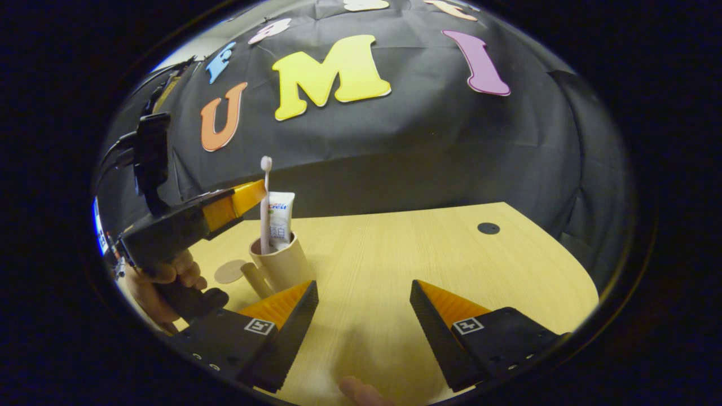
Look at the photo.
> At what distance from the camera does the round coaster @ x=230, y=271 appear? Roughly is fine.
0.30 m
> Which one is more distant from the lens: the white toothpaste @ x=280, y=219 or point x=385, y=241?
point x=385, y=241
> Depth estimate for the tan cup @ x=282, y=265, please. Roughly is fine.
0.22 m
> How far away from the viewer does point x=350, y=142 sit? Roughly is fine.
0.44 m
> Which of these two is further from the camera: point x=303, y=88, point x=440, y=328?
point x=303, y=88
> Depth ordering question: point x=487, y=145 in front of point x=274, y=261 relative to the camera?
nope
